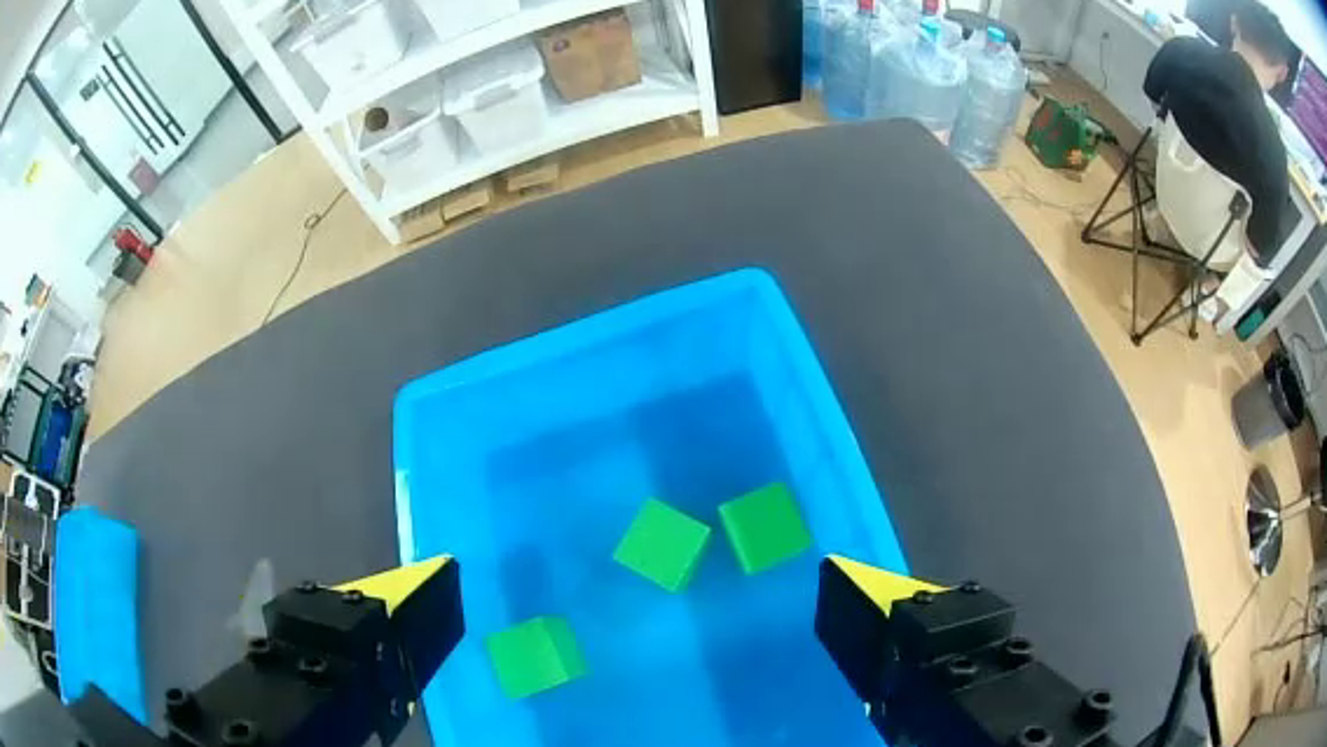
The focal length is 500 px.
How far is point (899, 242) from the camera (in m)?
0.28
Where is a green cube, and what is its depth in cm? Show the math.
Location: (665, 542)
Edges: (631, 527), (696, 563)
Apparent size = √((696 - 631)² + (563 - 527)²) = 74 px
Actual size ≈ 3.0 cm
Distance = focal length · actual size / apparent size = 500 · 3.0 / 74 = 20.3 cm
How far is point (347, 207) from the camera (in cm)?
163.2
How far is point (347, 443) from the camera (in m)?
0.28
